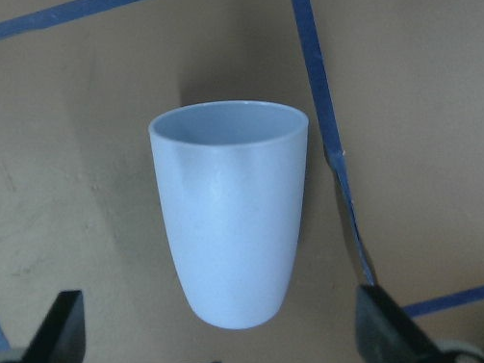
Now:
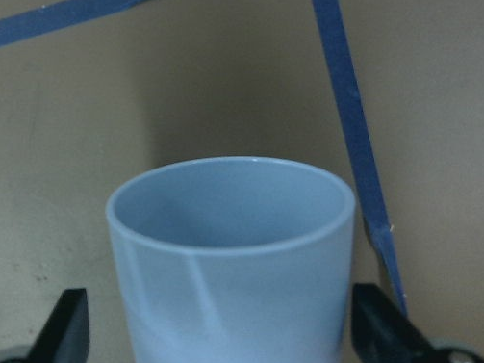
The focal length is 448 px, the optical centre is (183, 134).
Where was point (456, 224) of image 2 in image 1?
[390, 150]
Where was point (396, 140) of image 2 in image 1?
[348, 89]
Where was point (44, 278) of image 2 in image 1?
[97, 188]
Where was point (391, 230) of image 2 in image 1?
[343, 154]
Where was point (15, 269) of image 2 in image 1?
[77, 181]
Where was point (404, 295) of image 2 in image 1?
[353, 200]
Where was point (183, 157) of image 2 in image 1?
[196, 101]
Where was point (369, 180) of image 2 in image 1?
[328, 118]
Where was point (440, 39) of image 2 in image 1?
[379, 17]
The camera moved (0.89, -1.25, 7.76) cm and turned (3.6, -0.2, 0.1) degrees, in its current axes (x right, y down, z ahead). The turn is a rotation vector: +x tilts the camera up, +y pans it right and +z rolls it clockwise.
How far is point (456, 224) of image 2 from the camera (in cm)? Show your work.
In image 1: (390, 150)
Lens distortion: small
With the camera's turn undone = (390, 150) rotated by (-3.6, 0.2, -0.1) degrees = (393, 178)
Parallax in x = 393 - 456 = -63 px
Pixels from centre = 393 - 183 = 210 px
Depth = (focal length * move right - pixels from centre * move ahead) / parallax = (448 * 0.89 - 210 * 7.76) / (-63) = (398.72 - 1629.6) / (-63) = -1230.88 / (-63) = 19.5 cm
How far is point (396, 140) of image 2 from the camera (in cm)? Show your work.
In image 1: (348, 89)
Lens distortion: small
With the camera's turn undone = (348, 89) rotated by (-3.6, 0.2, -0.1) degrees = (349, 117)
Parallax in x = 349 - 396 = -47 px
Pixels from centre = 349 - 183 = 166 px
Depth = (focal length * move right - pixels from centre * move ahead) / parallax = (448 * 0.89 - 166 * 7.76) / (-47) = (398.72 - 1288.16) / (-47) = -889.44 / (-47) = 18.9 cm
